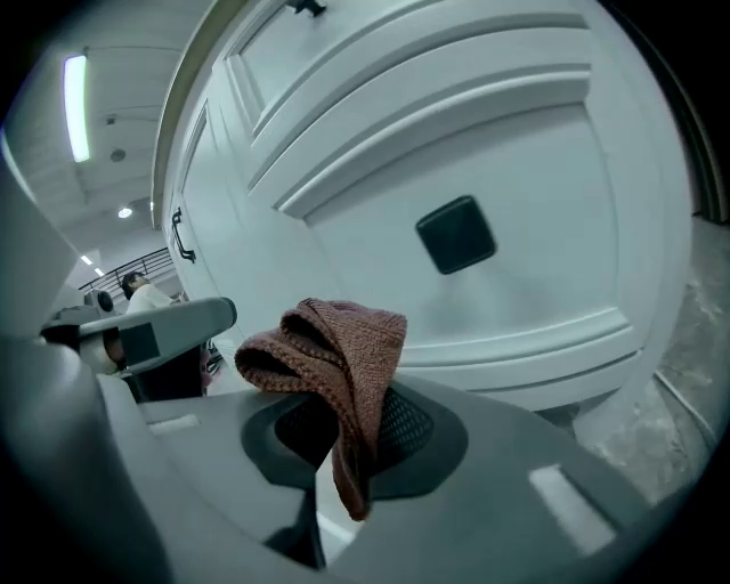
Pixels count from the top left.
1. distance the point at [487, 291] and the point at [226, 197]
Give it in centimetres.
Approximately 26.4 cm
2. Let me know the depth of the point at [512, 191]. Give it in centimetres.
Approximately 6.3 cm
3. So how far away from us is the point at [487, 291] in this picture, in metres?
Approximately 0.087 m
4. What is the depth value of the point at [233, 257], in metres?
Approximately 0.195 m
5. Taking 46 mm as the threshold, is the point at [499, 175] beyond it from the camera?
Yes
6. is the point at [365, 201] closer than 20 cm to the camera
Yes
